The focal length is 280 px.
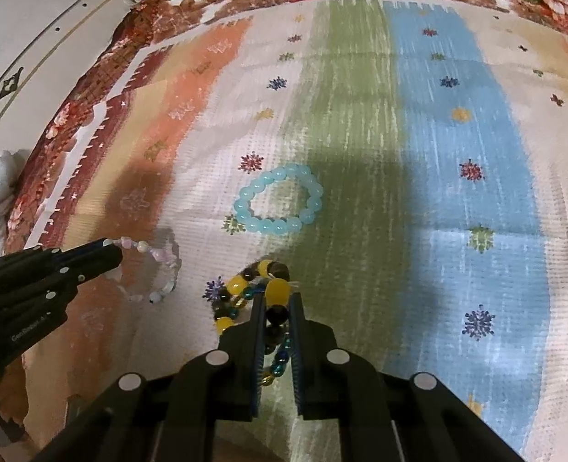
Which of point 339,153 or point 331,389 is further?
point 339,153

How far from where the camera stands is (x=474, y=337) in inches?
5.51

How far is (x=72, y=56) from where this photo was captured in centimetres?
56.9

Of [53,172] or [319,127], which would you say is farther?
[53,172]

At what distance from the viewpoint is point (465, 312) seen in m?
0.148

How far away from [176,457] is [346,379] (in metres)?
0.048

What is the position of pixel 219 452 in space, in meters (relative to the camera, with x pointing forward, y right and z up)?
(0.147, -0.044, -0.153)

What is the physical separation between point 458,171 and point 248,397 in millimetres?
211

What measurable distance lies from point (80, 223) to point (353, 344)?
34.8 cm

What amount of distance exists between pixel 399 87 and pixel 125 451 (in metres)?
0.315

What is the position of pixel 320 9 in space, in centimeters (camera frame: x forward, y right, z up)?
(34.8, 6.0, 35.6)

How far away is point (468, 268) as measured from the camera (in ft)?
0.521

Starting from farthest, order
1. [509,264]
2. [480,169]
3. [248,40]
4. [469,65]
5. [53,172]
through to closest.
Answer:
[53,172] > [248,40] > [469,65] > [480,169] > [509,264]

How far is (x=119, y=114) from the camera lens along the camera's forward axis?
39.1 centimetres

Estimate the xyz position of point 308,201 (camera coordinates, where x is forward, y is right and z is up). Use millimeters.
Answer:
(216, 19, 23)

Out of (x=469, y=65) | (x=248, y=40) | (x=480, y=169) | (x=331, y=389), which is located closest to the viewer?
(x=331, y=389)

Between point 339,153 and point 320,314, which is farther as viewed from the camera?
point 339,153

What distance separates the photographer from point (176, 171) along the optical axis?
10.80 inches

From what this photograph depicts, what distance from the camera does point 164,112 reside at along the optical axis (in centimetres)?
33.6

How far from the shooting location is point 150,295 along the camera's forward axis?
218mm

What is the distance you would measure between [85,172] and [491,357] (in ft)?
1.715

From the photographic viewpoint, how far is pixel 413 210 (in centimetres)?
18.8

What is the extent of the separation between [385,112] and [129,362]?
318mm
